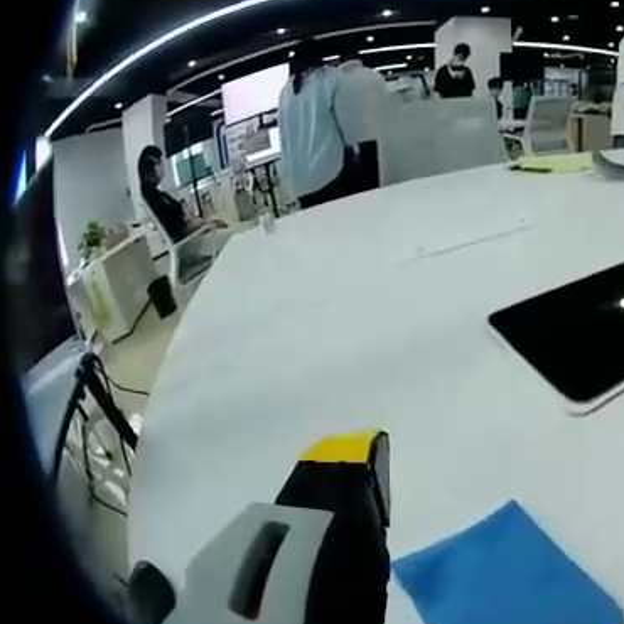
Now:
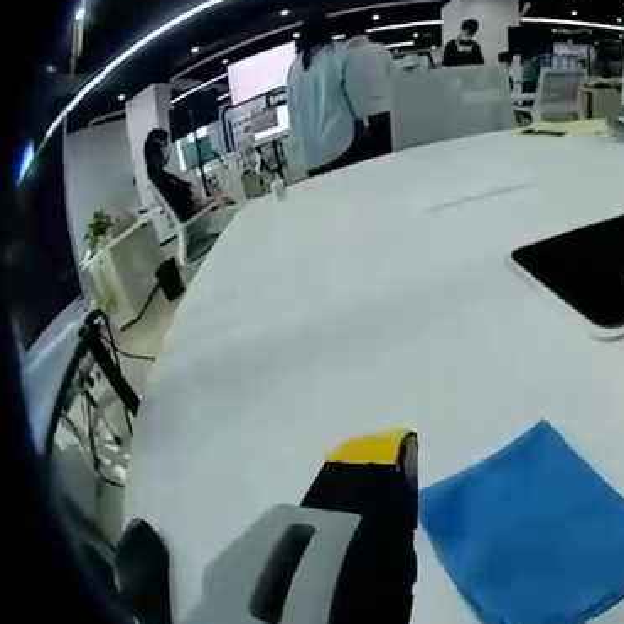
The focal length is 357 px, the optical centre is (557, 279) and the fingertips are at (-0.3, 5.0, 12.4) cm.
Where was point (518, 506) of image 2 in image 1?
[488, 577]
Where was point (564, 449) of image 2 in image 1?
[531, 527]
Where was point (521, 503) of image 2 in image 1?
[492, 574]
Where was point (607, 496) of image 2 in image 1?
[569, 570]
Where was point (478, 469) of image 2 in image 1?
[453, 541]
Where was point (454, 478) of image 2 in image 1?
[431, 548]
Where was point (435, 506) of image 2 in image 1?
[415, 571]
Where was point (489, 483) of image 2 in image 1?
[464, 555]
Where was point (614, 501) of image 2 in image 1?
[575, 574]
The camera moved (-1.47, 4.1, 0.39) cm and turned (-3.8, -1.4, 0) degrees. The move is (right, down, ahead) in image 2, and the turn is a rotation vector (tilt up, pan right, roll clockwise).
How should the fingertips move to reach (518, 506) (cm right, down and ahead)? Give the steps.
In image 1: (488, 577)
Lens distortion: too large to triangulate
Depth by eye ≈ 14.8 cm
Right of the camera ≈ -1.9 cm
Down from the camera ≈ 11.0 cm
Offset = (right, down, depth) - fingertips = (-1.9, 11.0, 14.8) - (-0.3, 5.0, 12.4) = (-1.6, 6.0, 2.4) cm
Between the fingers? no
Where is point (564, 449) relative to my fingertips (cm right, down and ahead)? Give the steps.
In image 1: (531, 527)
Lens distortion: too large to triangulate
Depth by eye ≈ 17.6 cm
Right of the camera ≈ 0.3 cm
Down from the camera ≈ 9.1 cm
Offset = (right, down, depth) - fingertips = (0.3, 9.1, 17.6) - (-0.3, 5.0, 12.4) = (0.6, 4.1, 5.2) cm
Between the fingers? no
